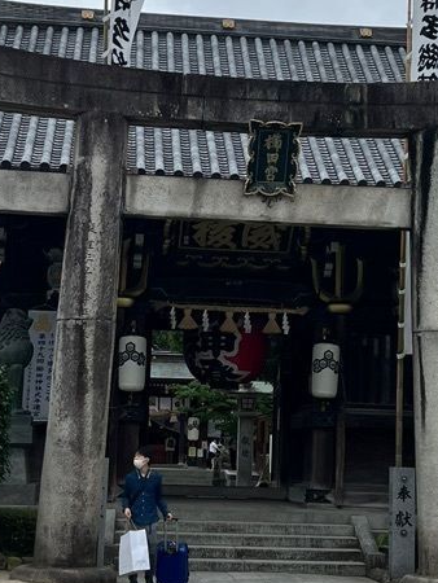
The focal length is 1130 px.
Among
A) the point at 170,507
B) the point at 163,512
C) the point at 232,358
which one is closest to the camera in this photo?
the point at 163,512

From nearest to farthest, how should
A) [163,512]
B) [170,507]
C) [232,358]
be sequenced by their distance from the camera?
[163,512]
[170,507]
[232,358]

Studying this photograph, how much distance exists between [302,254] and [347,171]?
204 centimetres

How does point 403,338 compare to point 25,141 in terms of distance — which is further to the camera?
point 25,141

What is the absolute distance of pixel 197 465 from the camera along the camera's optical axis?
193ft

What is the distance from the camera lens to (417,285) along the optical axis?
715 inches

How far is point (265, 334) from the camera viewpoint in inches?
1012

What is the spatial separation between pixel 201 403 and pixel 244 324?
2318 centimetres

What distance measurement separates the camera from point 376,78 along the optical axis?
1104 inches

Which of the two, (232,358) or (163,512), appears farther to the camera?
(232,358)

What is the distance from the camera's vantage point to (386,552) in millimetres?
19695

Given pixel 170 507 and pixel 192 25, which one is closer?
pixel 170 507

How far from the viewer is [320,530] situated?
20.8 metres

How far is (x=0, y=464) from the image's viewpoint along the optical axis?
18.9m

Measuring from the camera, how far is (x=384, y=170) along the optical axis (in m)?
24.3

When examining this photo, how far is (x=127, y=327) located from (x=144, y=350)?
0.61 metres

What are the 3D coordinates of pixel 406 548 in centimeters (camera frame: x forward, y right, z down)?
(1848, 304, 417)

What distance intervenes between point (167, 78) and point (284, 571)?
8.54m

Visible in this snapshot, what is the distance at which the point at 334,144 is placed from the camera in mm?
25470

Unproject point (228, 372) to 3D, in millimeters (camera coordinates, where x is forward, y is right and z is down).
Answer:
(25825, 224, 1838)

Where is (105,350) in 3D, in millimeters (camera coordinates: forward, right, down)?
(17467, -1746, 902)

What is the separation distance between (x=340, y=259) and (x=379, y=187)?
489 cm

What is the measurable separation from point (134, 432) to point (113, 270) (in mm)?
6912
